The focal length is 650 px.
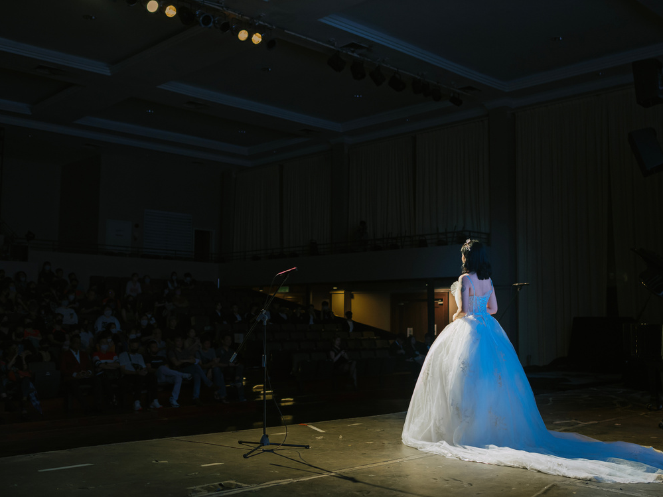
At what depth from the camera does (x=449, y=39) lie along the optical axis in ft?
40.5

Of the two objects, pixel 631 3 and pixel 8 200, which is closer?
pixel 631 3

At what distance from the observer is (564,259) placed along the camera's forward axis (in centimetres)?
1425

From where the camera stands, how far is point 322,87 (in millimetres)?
14914

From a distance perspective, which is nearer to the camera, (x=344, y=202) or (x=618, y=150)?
(x=618, y=150)

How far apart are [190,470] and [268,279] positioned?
48.4ft

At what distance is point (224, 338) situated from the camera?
967 centimetres

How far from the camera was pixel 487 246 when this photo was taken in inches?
605

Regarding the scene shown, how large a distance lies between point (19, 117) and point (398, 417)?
13.8 metres

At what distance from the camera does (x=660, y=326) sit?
5.89 meters

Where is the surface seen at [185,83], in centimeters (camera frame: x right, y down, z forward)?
(-329, -372, 1457)

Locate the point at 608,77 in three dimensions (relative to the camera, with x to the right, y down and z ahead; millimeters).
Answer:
(5814, -3583, 13591)

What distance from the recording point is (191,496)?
3639 mm

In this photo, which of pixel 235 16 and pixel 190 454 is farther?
pixel 235 16

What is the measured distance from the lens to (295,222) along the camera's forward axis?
2031 cm

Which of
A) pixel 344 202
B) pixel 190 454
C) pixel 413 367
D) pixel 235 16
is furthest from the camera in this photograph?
pixel 344 202

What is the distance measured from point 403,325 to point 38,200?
12222mm

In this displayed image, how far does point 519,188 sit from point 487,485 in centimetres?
1206

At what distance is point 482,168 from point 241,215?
9.27m

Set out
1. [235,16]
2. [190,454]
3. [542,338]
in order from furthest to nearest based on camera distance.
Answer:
[542,338] > [235,16] > [190,454]

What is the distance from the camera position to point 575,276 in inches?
554

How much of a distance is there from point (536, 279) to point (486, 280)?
1000 cm

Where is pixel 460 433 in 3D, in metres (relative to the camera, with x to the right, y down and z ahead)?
(0.96, 1.37, 4.80)
